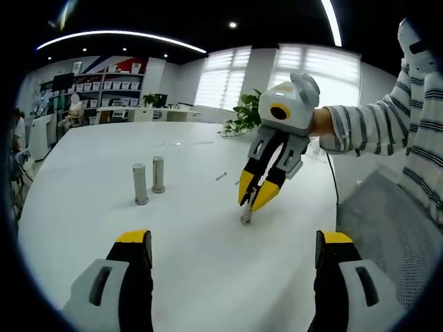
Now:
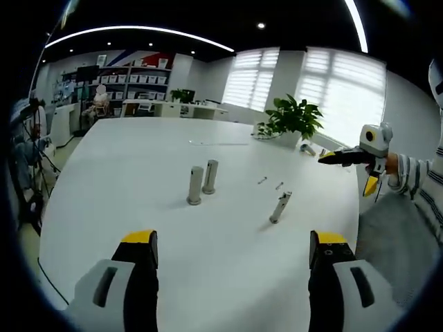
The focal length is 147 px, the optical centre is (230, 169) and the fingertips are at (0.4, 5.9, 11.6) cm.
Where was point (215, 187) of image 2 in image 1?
[165, 186]
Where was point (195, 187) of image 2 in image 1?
[139, 186]
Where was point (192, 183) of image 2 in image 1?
[136, 182]
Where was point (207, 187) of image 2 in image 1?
[156, 185]
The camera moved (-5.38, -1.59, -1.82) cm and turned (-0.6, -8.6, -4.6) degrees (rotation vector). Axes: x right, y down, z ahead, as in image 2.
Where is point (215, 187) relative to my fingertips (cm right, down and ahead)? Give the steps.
In image 1: (165, 186)
Lens distortion: too large to triangulate
Estimated depth ≈ 30.5 cm
Right of the camera ≈ -3.1 cm
Down from the camera ≈ 3.9 cm
Offset = (right, down, depth) − fingertips = (-3.1, 3.9, 30.5) − (0.4, 5.9, 11.6) = (-3.5, -2.0, 18.9) cm
Would the fingertips close on that exact spot? no
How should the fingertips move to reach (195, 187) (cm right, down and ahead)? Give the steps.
In image 1: (139, 186)
Lens distortion: too large to triangulate
Estimated depth ≈ 23.0 cm
Right of the camera = (x − centre x) × depth / focal length = (195 − 230) × 23.0 / 147 = -5.5 cm
Down from the camera = (y − centre y) × depth / focal length = (187 − 169) × 23.0 / 147 = 2.8 cm
Offset = (right, down, depth) − fingertips = (-5.5, 2.8, 23.0) − (0.4, 5.9, 11.6) = (-5.9, -3.1, 11.4) cm
Would the fingertips close on that exact spot? no
